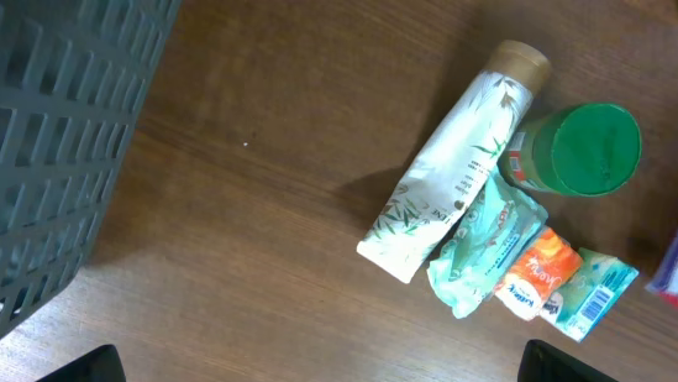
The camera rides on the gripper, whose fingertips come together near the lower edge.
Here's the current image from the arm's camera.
How far are the gripper fingertips from the lid at x=597, y=147?
Answer:
28.1 centimetres.
In the wrist-mounted camera's picture, how far above or below the tool's aim does the grey basket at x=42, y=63 appear?
Answer:
Up by 5.9 centimetres.
How much space is there between your fingertips and the blue-green packet at x=503, y=220?
Answer:
27.9 centimetres.
Which direction, left or right, aligns the end effector with the grey basket?
Answer:
Left.
